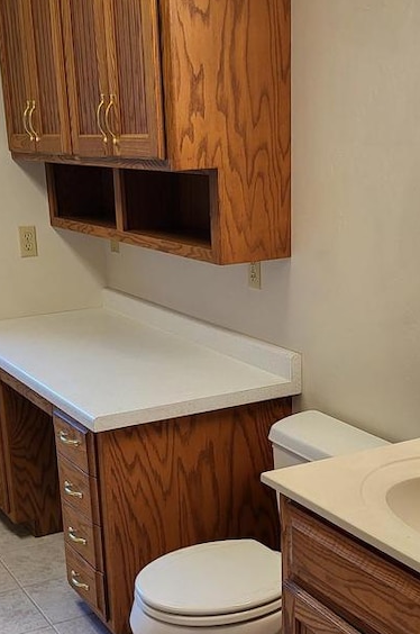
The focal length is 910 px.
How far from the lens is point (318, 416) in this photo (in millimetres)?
2453

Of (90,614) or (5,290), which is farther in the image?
(5,290)

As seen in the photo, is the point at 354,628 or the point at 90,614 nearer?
the point at 354,628

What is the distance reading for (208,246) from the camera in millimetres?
2550

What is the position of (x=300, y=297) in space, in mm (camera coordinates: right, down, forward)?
(252, -53, 2559)

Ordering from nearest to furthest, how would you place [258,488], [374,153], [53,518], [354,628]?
1. [354,628]
2. [374,153]
3. [258,488]
4. [53,518]

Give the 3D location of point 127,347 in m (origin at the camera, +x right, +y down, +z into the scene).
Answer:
(-0.28, 0.11, 3.07)

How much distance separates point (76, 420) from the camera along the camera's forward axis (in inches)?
95.7

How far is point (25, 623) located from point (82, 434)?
2.38 feet

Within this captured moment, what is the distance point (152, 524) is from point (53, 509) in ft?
3.13

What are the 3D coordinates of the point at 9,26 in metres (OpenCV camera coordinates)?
(-0.70, -1.01, 3.26)

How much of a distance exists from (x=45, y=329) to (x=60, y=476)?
86cm

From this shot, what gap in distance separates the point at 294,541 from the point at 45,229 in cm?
220

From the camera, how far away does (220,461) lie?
2.54 meters

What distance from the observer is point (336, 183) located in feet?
7.71

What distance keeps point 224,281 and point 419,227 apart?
916 millimetres

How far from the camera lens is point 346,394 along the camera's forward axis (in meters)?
2.41

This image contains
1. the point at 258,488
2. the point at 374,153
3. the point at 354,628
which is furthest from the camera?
the point at 258,488

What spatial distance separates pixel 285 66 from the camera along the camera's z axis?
2.47 meters

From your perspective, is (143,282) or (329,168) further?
(143,282)

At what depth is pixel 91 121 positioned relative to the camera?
2.76 meters

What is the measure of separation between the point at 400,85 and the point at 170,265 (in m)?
1.29

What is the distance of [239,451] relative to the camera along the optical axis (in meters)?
2.57
